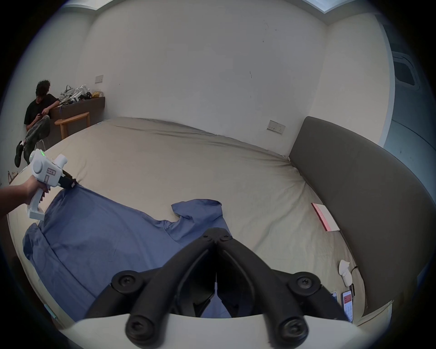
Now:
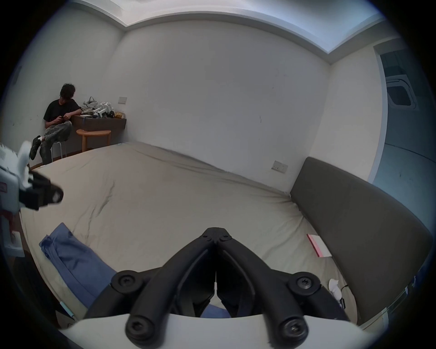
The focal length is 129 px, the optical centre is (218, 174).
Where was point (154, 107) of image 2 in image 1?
[131, 77]
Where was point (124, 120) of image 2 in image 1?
[102, 98]
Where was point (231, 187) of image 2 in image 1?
[221, 151]
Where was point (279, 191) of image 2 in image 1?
[276, 154]
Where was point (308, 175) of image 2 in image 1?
[308, 136]
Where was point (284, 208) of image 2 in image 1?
[284, 172]
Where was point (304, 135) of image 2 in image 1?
[302, 93]
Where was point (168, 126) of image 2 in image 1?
[147, 94]
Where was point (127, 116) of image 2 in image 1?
[105, 94]
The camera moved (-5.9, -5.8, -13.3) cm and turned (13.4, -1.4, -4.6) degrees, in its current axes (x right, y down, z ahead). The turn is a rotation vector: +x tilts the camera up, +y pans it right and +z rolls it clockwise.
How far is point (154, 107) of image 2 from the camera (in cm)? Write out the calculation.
In image 1: (131, 77)
Lens distortion: too large to triangulate
Estimated depth ≈ 127.2 cm
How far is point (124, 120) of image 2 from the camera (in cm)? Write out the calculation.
In image 1: (102, 98)
Lens distortion: too large to triangulate
Estimated depth ≈ 131.8 cm
